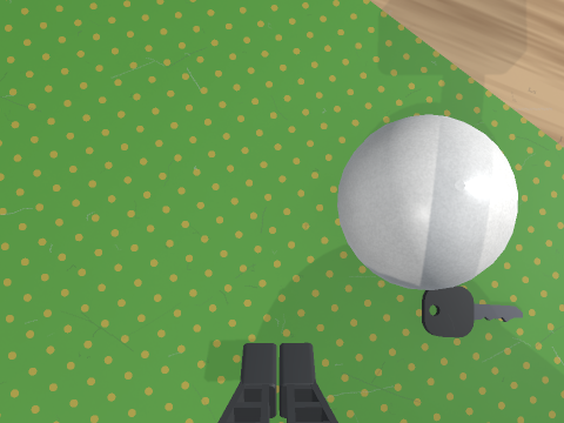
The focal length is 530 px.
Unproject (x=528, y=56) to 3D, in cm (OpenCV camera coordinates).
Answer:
(10.2, -6.4, 21.9)

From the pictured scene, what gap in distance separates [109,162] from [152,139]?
0.02 metres

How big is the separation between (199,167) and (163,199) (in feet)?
0.06

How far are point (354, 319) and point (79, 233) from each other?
10.3 centimetres

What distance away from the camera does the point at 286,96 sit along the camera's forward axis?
0.675ft

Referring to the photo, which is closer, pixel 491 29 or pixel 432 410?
pixel 432 410

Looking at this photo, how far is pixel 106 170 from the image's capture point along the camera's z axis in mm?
196

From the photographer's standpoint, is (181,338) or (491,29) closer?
(181,338)

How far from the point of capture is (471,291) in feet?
0.66

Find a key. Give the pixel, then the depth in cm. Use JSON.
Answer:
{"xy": [458, 311], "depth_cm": 19.5}

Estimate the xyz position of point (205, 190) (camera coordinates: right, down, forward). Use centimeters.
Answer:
(-2.8, -0.8, 19.8)

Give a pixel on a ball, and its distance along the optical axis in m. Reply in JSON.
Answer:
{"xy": [428, 202], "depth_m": 0.147}

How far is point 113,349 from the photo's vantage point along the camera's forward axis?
186 mm

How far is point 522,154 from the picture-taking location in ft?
0.69

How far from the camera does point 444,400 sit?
19.3 centimetres

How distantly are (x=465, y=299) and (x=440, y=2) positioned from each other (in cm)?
12.0

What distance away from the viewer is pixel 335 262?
0.648 ft

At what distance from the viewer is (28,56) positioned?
200 millimetres
